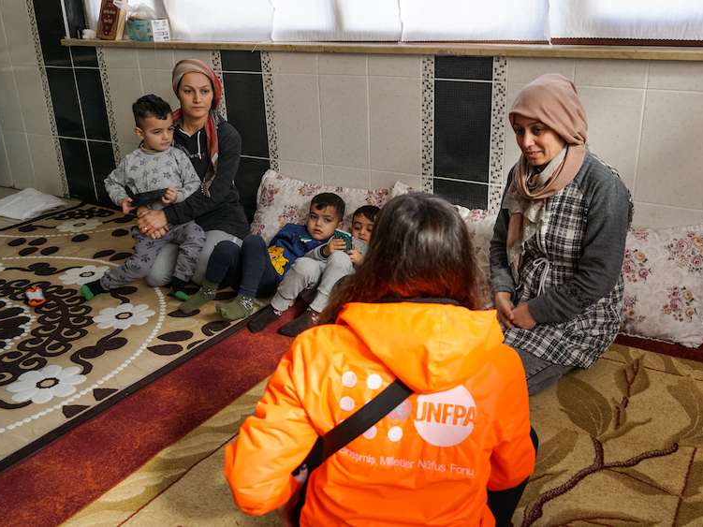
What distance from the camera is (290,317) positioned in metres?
2.59

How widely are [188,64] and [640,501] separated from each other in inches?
90.5

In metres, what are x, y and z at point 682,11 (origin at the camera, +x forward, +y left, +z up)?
(2.09, -1.11, 0.84)

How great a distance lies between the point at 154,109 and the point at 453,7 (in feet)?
4.18

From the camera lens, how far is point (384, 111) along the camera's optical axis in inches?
109

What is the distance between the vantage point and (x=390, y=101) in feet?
8.97

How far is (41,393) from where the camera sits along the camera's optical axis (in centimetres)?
212

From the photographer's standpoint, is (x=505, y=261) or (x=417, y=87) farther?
(x=417, y=87)

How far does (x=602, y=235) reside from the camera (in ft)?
5.91

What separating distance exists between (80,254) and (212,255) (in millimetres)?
1025

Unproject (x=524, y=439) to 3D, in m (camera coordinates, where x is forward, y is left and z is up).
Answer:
(1.09, -0.30, -0.30)

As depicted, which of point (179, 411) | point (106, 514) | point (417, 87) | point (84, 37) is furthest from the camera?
point (84, 37)

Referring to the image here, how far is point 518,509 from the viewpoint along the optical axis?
1.52m

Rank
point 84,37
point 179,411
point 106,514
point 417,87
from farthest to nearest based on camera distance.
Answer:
point 84,37
point 417,87
point 179,411
point 106,514

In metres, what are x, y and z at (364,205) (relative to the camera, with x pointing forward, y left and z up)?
(2.81, -0.06, 0.26)

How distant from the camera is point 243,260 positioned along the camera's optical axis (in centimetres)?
259

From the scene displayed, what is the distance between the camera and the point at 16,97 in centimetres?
415

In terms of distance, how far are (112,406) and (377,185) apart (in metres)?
1.46

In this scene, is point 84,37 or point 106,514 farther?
point 84,37

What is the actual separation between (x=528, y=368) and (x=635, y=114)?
102 cm

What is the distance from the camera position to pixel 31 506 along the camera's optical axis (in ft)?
5.38

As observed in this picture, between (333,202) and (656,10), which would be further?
(333,202)

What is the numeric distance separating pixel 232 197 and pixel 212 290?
50 cm
